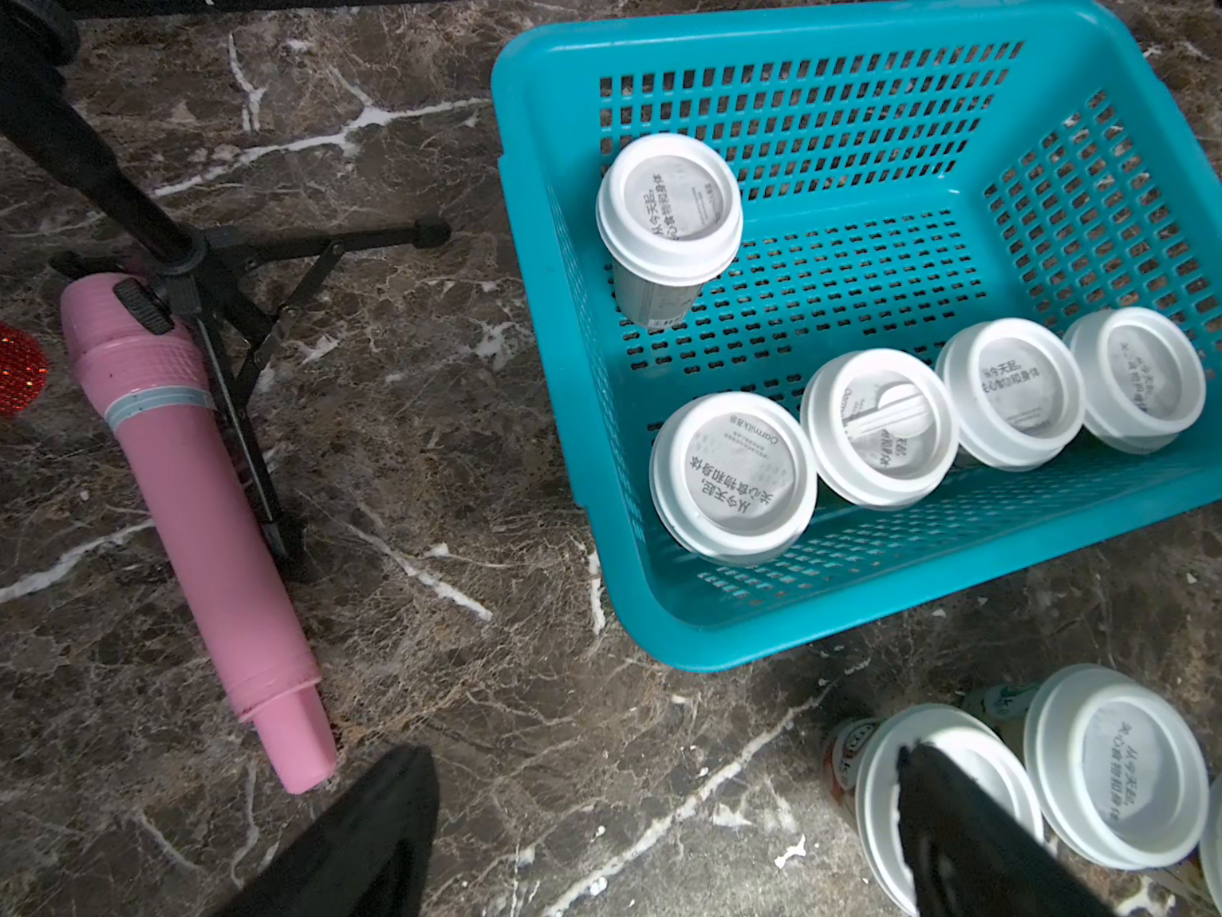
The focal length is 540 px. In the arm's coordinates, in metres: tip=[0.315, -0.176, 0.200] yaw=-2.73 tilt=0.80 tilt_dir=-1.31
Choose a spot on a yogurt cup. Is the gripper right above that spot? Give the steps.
Yogurt cup: at (671, 197)
Where the gripper would land: (608, 695)
Gap right in the picture ≈ 0.018 m
Gap up in the picture ≈ 0.211 m
Picture right, in the arm's axes = (cos(yaw), sin(yaw)) = (cos(-2.73), sin(-2.73)) = (-0.916, -0.400)
Picture up, in the arm's axes = (-sin(yaw), cos(yaw)) = (0.400, -0.916)
Move = gap right · picture right + gap up · picture up = 0.018 · (-0.916, -0.400) + 0.211 · (0.400, -0.916) = (0.068, -0.200) m
Target = tip + move = (0.315, -0.176) + (0.068, -0.200) = (0.383, -0.376) m
Length of the move = √(0.068² + (-0.200)²) = 0.211 m
Lined up (within 0.02 m)? 0.211 ≥ 0.02, so no
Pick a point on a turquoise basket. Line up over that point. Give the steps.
Turquoise basket: at (963, 154)
Where the gripper would land: (608, 695)
Gap right in the picture ≈ 0.224 m
Gap up in the picture ≈ 0.317 m
Picture right, in the arm's axes = (cos(yaw), sin(yaw)) = (cos(-2.73), sin(-2.73)) = (-0.916, -0.400)
Picture up, in the arm's axes = (-sin(yaw), cos(yaw)) = (0.400, -0.916)
Move = gap right · picture right + gap up · picture up = 0.224 · (-0.916, -0.400) + 0.317 · (0.400, -0.916) = (-0.078, -0.380) m
Target = tip + move = (0.315, -0.176) + (-0.078, -0.380) = (0.237, -0.556) m
Length of the move = √((-0.078)² + (-0.380)²) = 0.388 m
Already lined up (within 0.02 m)? 0.388 ≥ 0.02, so no
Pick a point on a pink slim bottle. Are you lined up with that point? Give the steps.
Pink slim bottle: at (139, 373)
Where the gripper would land: (608, 695)
Gap right in the picture ≈ -0.210 m
Gap up in the picture ≈ 0.127 m
Picture right, in the arm's axes = (cos(yaw), sin(yaw)) = (cos(-2.73), sin(-2.73)) = (-0.916, -0.400)
Picture up, in the arm's axes = (-sin(yaw), cos(yaw)) = (0.400, -0.916)
Move = gap right · picture right + gap up · picture up = -0.210 · (-0.916, -0.400) + 0.127 · (0.400, -0.916) = (0.243, -0.032) m
Target = tip + move = (0.315, -0.176) + (0.243, -0.032) = (0.558, -0.208) m
Length of the move = √(0.243² + (-0.032)²) = 0.245 m
Lined up (within 0.02 m)? 0.245 ≥ 0.02, so no
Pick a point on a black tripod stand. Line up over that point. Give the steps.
Black tripod stand: at (192, 287)
Where the gripper would land: (608, 695)
Gap right in the picture ≈ -0.173 m
Gap up in the picture ≈ 0.146 m
Picture right, in the arm's axes = (cos(yaw), sin(yaw)) = (cos(-2.73), sin(-2.73)) = (-0.916, -0.400)
Picture up, in the arm's axes = (-sin(yaw), cos(yaw)) = (0.400, -0.916)
Move = gap right · picture right + gap up · picture up = -0.173 · (-0.916, -0.400) + 0.146 · (0.400, -0.916) = (0.217, -0.065) m
Target = tip + move = (0.315, -0.176) + (0.217, -0.065) = (0.532, -0.241) m
Length of the move = √(0.217² + (-0.065)²) = 0.227 m
Already lined up (within 0.02 m)? 0.227 ≥ 0.02, so no
